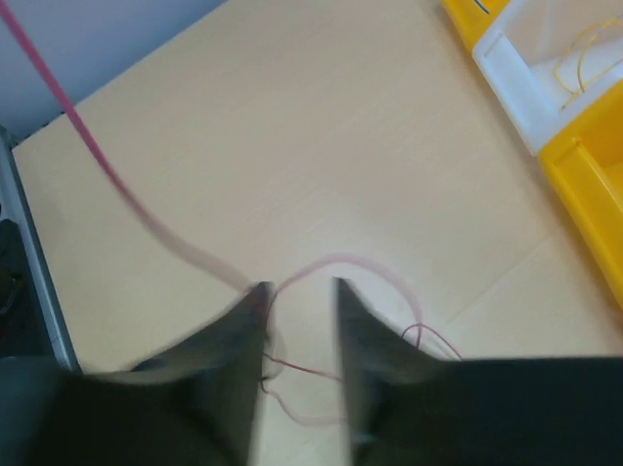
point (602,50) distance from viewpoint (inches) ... 13.3
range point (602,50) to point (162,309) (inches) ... 17.0
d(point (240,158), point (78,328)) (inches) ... 8.5
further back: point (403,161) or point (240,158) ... point (240,158)
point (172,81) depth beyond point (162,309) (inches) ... 6.5
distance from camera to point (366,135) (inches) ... 14.6
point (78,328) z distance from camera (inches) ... 14.1
